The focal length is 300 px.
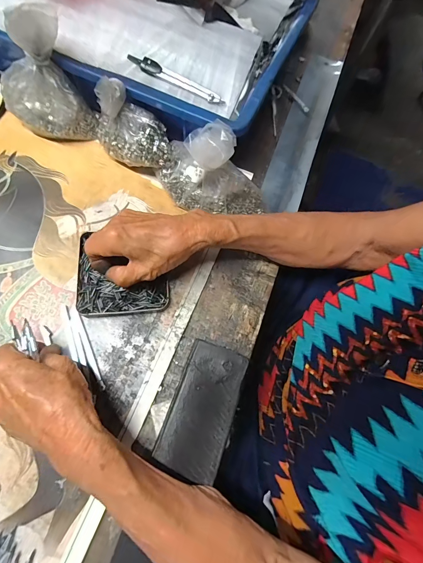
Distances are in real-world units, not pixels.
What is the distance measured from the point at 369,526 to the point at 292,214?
270mm

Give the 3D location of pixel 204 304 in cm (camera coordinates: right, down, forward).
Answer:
(-0.8, 2.5, 33.0)

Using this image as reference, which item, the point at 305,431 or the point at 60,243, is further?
the point at 60,243

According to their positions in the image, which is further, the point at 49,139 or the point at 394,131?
the point at 394,131

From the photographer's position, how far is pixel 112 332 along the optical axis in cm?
31.2

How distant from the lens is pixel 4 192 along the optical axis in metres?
0.351

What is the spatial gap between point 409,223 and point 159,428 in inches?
11.84

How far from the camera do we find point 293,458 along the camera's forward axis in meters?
0.287

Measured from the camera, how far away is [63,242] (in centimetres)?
33.7

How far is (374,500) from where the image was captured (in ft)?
0.710

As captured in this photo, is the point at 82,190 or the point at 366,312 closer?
the point at 366,312

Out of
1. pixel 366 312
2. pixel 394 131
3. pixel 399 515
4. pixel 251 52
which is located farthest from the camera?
pixel 394 131

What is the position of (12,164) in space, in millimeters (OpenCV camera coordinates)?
(-251, -148, 361)

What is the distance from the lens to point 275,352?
39.6cm

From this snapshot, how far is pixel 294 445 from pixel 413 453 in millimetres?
108

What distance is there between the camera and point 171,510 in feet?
0.729

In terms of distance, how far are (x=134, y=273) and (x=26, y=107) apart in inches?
10.24

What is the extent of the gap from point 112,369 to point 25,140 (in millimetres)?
315

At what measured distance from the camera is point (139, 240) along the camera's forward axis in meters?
0.263

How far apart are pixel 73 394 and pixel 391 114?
5.511 feet

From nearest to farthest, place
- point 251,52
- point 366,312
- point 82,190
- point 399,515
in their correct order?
point 399,515 < point 366,312 < point 251,52 < point 82,190

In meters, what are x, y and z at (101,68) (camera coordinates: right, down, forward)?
(-0.126, -0.244, 0.323)

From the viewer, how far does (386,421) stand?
22.4cm
